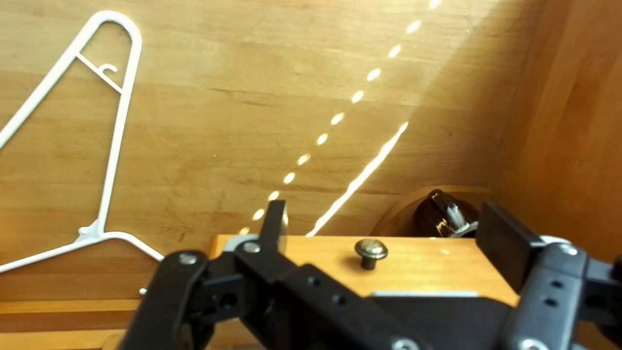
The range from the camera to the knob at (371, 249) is 23 cm.
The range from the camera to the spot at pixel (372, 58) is 37 cm.
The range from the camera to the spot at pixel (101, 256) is 42 cm.
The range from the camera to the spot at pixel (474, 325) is 8 cm.
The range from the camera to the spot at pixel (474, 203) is 44 cm.
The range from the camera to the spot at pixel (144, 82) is 35 cm.
